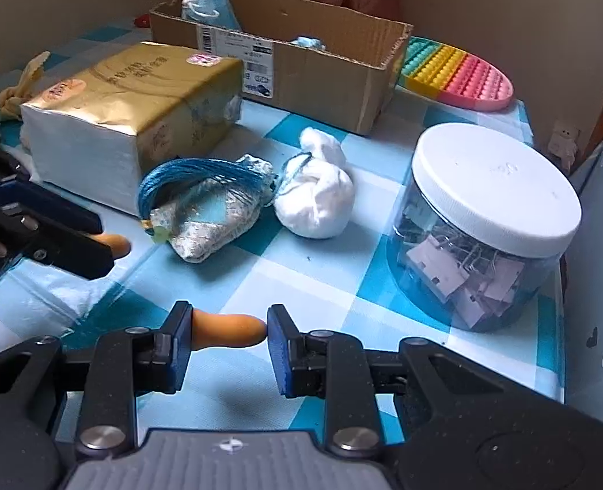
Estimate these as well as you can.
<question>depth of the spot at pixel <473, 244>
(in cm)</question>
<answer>18.7</answer>
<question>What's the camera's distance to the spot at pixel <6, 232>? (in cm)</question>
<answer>11.5</answer>
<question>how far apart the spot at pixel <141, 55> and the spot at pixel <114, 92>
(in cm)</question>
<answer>6.7</answer>
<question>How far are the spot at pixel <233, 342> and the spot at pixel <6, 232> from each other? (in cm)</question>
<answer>8.6</answer>
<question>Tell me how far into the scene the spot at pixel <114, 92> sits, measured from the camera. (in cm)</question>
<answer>22.8</answer>
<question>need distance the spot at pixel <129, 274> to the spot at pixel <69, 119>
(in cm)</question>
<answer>9.6</answer>
